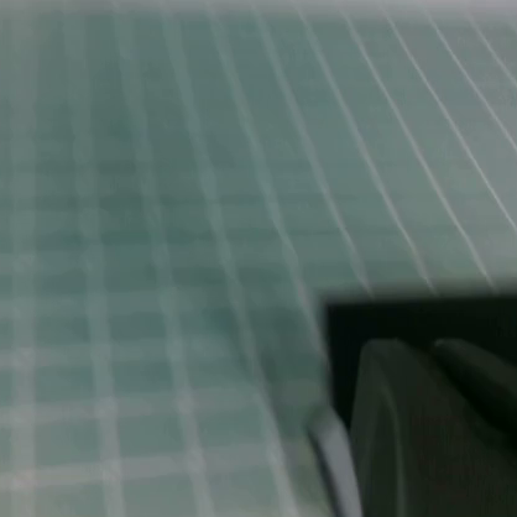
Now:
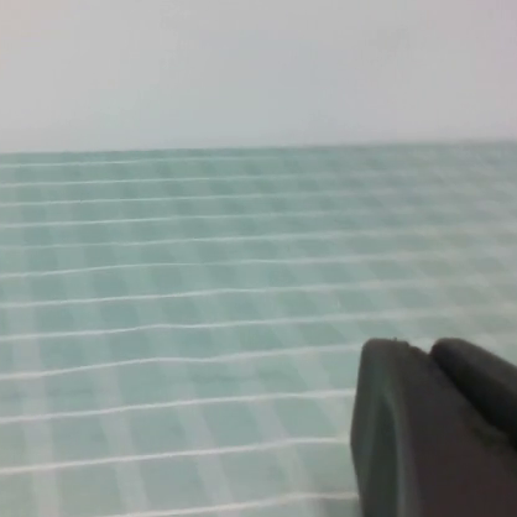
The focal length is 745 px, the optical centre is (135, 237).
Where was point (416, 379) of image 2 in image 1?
on the gripper
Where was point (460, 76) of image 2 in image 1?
out of view
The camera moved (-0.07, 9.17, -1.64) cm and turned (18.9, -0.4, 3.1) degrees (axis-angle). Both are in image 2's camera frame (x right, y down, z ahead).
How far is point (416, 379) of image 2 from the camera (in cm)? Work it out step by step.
Match in image 1: it moves with the camera, so can't triangulate
Estimated depth: about 9.7 cm
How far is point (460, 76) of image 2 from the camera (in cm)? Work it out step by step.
Match in image 1: out of view, so can't triangulate
Estimated depth: about 77.7 cm
